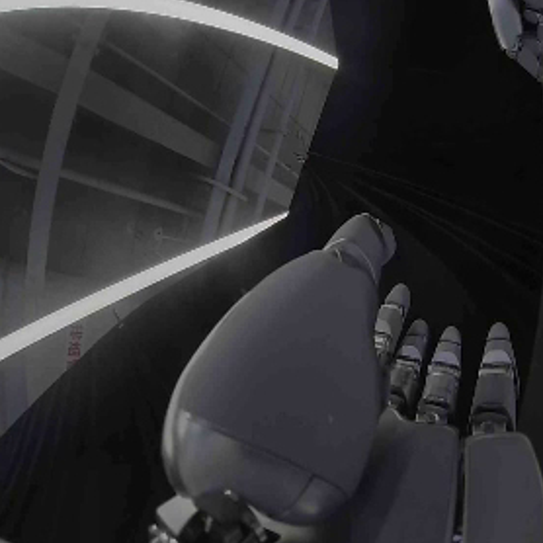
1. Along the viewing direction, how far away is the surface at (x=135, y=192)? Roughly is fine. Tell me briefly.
About 2.2m.
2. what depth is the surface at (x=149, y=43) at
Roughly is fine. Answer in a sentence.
I'd say 1.8m.
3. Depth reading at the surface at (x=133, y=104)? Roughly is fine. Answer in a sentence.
It's about 1.8m away.
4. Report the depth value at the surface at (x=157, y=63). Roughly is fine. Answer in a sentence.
It's 1.9m away.
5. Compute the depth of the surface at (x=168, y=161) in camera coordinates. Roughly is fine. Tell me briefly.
Roughly 2.3m from the viewpoint.
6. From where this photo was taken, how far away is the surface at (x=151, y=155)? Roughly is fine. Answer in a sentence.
It's about 2.2m away.
